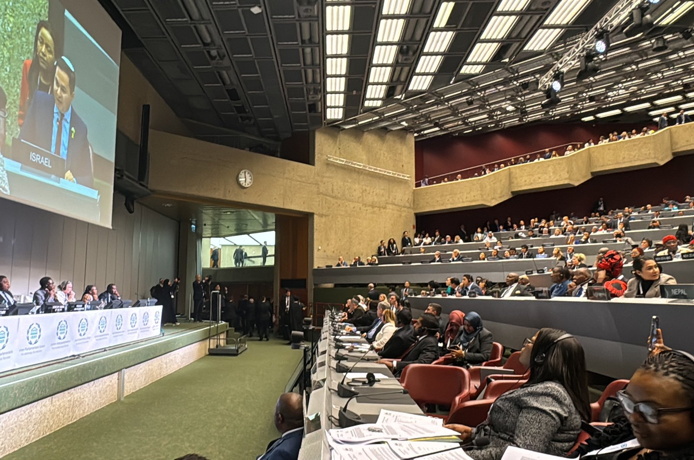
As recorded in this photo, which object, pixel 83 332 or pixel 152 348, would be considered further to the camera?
pixel 152 348

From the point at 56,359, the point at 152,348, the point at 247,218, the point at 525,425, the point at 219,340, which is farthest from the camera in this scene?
the point at 247,218

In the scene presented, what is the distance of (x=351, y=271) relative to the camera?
1422 centimetres

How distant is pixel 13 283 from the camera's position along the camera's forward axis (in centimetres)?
771

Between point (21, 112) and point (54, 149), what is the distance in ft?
2.34

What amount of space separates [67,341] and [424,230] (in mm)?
15936

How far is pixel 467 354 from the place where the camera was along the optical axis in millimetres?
4102

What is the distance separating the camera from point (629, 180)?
55.9 feet

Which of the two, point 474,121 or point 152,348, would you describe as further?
point 474,121

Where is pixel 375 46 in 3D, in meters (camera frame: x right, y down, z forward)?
(0.64, -4.06, 10.27)

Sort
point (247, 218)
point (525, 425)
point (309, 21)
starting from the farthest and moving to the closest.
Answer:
point (247, 218) > point (309, 21) > point (525, 425)

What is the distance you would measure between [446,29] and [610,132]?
13463 mm

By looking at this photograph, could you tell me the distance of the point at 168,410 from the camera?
510 centimetres

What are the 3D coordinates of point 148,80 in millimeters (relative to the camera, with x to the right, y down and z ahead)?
(-5048, -3793, 11797)

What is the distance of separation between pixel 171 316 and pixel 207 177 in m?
3.81

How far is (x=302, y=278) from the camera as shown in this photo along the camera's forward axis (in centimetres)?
1545

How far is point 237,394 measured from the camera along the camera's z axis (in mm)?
5844

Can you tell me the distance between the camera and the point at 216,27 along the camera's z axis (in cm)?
910

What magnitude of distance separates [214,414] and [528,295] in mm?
3722

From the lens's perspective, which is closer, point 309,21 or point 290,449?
point 290,449

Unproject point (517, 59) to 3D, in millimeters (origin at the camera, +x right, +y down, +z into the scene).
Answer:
(4307, -4307, 11758)

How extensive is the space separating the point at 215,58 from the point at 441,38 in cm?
498

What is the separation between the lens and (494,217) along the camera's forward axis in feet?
62.2
